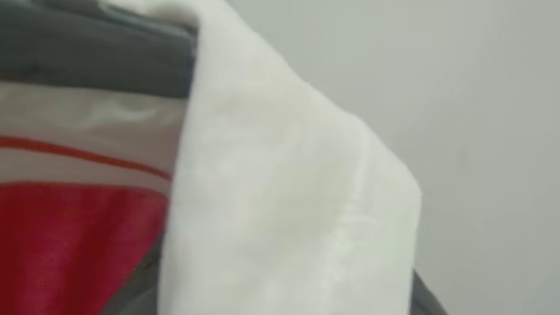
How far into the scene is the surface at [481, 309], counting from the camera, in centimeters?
48.9

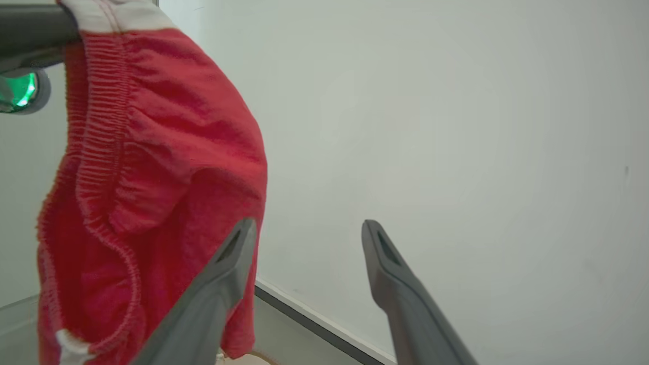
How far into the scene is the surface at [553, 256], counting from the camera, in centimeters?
44.2

